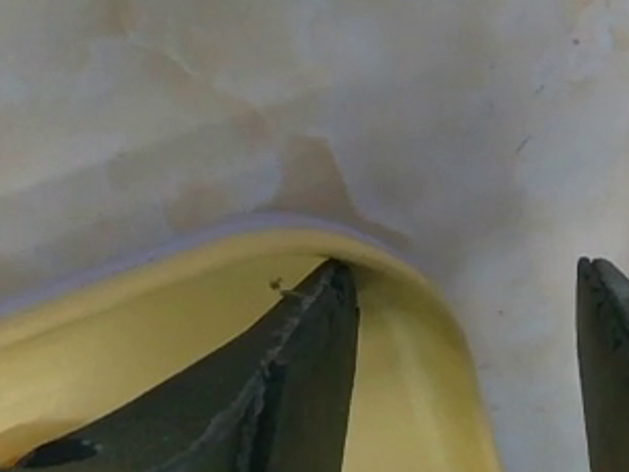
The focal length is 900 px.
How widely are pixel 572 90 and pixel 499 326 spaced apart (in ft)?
0.16

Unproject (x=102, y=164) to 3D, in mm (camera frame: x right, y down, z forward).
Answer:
(-33, -12, 150)

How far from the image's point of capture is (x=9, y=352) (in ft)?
0.51

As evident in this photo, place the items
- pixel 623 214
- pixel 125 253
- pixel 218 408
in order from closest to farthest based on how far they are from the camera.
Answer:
pixel 218 408
pixel 125 253
pixel 623 214

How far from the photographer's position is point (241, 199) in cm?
15.8

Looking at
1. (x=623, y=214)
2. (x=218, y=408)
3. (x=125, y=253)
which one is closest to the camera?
(x=218, y=408)

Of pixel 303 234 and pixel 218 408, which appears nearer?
pixel 218 408

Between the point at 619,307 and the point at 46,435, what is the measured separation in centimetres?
9.9

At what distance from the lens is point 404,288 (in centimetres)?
16.9

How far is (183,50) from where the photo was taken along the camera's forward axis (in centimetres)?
14.7

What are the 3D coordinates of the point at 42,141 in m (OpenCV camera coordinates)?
(-0.042, -0.015, 0.147)

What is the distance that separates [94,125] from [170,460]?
89mm

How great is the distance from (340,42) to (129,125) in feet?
0.12

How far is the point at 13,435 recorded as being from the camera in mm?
159

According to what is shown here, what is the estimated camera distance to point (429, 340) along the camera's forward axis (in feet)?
0.57

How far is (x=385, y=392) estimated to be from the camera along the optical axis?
0.17m

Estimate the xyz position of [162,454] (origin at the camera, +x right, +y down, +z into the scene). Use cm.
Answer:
(-1.1, 1.6, 7.2)

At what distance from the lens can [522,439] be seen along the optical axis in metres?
0.19

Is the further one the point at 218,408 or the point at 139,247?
the point at 139,247

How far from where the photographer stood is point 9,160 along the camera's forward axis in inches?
5.78

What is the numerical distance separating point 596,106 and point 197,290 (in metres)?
0.08

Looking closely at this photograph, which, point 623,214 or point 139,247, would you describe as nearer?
point 139,247

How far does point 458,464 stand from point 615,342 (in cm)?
8.7
